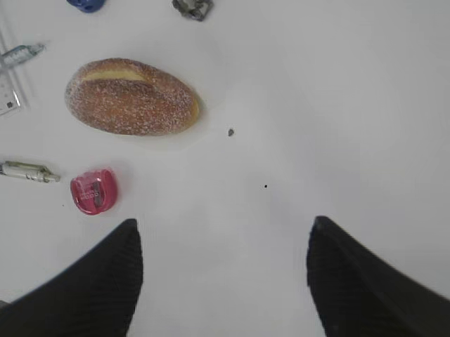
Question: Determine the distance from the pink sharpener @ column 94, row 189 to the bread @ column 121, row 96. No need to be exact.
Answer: They're about 10 cm apart.

